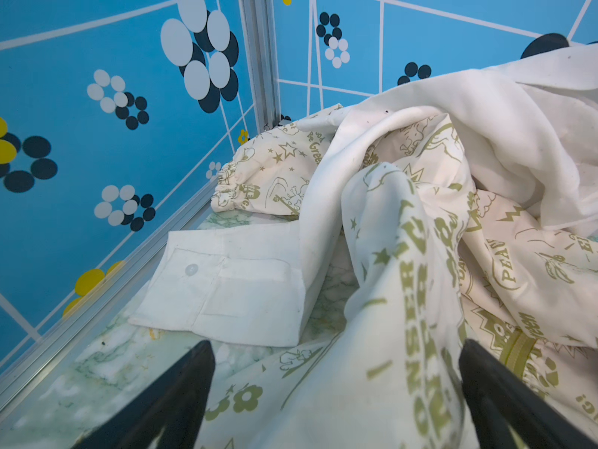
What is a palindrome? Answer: A palindrome is a word or phrase that reads the same forwards and backwards.
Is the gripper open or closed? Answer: The gripper is open, with its two dark fingers apart.
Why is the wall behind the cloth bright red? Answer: The wall isn't red; it is blue with dotted flower shapes and white lines.
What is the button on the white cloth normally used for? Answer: Fastening the fabric closed
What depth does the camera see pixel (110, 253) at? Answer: 32.7cm
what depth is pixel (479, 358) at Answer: 7.7cm
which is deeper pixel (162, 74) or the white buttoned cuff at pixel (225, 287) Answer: Pixel (162, 74)
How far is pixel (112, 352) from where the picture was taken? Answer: 22.9cm
